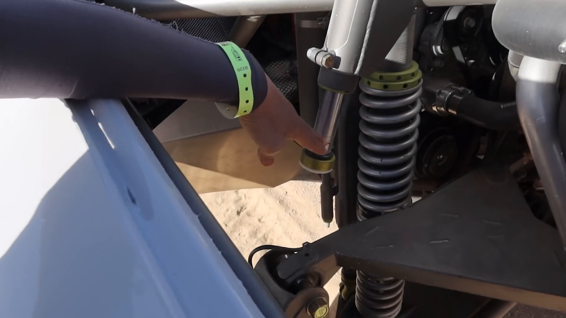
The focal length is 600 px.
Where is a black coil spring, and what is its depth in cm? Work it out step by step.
Position in the image: (387, 149)
Edges: (379, 214), (395, 91)
Size in pixels = sqrt((395 - 379)^2 + (214 - 91)^2) = 124 px
True size ≈ 20.6 cm
Distance = focal length * true size / size in pixels = 600 * 20.6 / 124 = 99.7 cm
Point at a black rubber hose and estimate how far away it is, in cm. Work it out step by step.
Position in the image: (487, 112)
Edges: (448, 104), (518, 119)
Size in pixels = sqrt((518 - 448)^2 + (119 - 104)^2) = 72 px
True size ≈ 11.8 cm
Distance = focal length * true size / size in pixels = 600 * 11.8 / 72 = 98.3 cm
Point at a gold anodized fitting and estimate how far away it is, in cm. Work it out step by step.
Position in the image: (396, 79)
Edges: (364, 82), (422, 75)
Size in pixels = sqrt((422 - 364)^2 + (82 - 75)^2) = 58 px
True size ≈ 9.1 cm
Distance = focal length * true size / size in pixels = 600 * 9.1 / 58 = 94.1 cm
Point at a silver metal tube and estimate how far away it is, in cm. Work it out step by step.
Position in the image: (329, 116)
Edges: (326, 152), (332, 92)
Size in pixels = sqrt((332 - 326)^2 + (152 - 92)^2) = 60 px
True size ≈ 9.7 cm
Distance = focal length * true size / size in pixels = 600 * 9.7 / 60 = 97.0 cm
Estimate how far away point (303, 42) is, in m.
1.034
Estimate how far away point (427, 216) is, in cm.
97.8
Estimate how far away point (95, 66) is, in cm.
68.1
